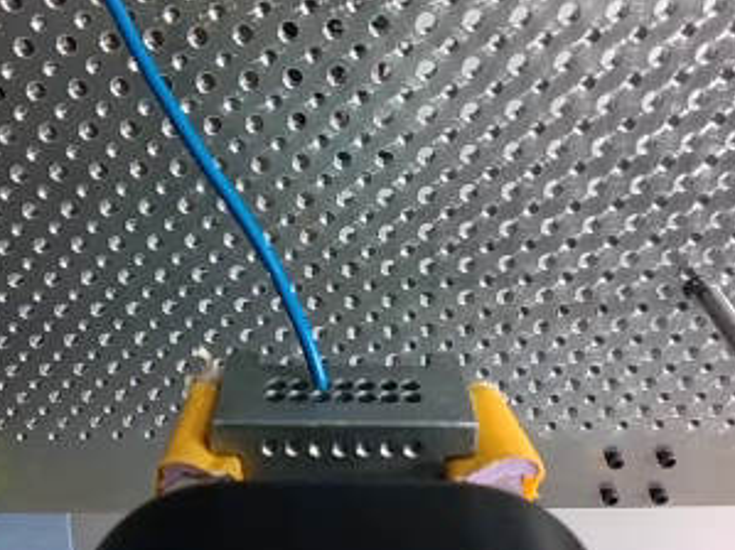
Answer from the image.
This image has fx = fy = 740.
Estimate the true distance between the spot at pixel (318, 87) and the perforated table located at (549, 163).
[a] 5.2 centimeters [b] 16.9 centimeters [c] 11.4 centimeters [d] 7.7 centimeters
c

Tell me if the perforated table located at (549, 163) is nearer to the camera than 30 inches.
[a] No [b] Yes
b

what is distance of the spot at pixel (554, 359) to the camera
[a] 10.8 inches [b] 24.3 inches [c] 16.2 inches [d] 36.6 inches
c

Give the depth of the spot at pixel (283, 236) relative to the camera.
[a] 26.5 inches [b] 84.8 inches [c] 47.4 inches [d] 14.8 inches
d

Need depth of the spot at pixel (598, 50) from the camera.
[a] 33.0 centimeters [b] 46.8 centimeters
a

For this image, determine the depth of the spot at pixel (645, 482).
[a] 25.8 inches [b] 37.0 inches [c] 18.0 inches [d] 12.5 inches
c

